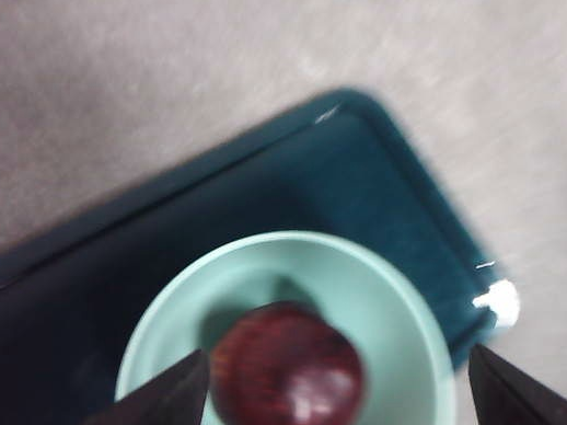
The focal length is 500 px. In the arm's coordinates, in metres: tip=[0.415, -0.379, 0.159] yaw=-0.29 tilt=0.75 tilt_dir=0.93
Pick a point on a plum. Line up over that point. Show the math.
Plum: at (287, 378)
Spot straight below the gripper: (292, 378)
Offset right in the picture ≈ -0.001 m
Offset up in the picture ≈ 0.000 m
Picture right, in the arm's axes = (cos(yaw), sin(yaw)) = (cos(-0.29), sin(-0.29)) = (0.958, -0.286)
Picture up, in the arm's axes = (-sin(yaw), cos(yaw)) = (0.286, 0.958)
Move = offset right * picture right + offset up * picture up = -0.001 * (0.958, -0.286) + 0.000 * (0.286, 0.958) = (-0.001, 0.000) m
Target = tip + move = (0.415, -0.379) + (-0.001, 0.000) = (0.414, -0.379) m
Distance to move = sqrt((-0.001)^2 + 0.000^2) = 0.001 m
Already lined up (within 0.02 m)? 0.001 < 0.02, so yes
